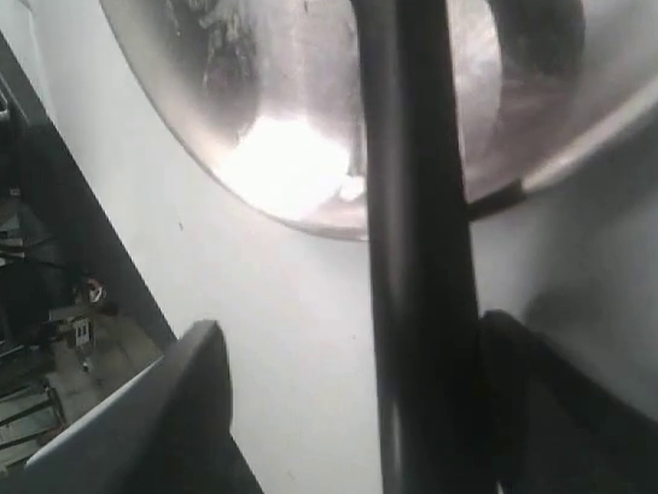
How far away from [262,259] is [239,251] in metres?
0.02

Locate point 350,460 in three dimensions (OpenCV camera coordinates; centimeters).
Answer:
(0.7, 6.9, 19.6)

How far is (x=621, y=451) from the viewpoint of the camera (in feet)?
0.24

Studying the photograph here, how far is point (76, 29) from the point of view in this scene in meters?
0.33

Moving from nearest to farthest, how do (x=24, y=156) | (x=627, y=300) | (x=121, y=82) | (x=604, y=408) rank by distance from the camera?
(x=604, y=408)
(x=627, y=300)
(x=121, y=82)
(x=24, y=156)

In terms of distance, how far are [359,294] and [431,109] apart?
83mm

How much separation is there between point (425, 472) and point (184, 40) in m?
0.15

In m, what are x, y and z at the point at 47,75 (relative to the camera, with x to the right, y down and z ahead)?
(-0.186, -0.114, 0.398)

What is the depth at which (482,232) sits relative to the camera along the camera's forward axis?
134mm

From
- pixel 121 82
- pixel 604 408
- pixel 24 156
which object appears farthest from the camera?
pixel 24 156

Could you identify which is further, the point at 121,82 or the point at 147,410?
the point at 121,82

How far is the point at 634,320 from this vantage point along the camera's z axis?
110 mm

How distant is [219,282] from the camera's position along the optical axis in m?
0.25

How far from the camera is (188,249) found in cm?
26.8

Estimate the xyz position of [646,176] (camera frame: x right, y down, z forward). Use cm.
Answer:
(5.5, -1.2, 10.3)

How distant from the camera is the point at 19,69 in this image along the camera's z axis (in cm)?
45.3

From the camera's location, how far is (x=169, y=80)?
195 mm

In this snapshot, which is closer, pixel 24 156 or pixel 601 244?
pixel 601 244

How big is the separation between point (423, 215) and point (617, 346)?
0.158ft

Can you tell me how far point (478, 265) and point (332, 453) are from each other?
0.329ft

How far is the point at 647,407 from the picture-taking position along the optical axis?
112mm

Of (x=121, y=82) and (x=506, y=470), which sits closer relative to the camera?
(x=506, y=470)

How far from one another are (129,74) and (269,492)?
0.20 metres
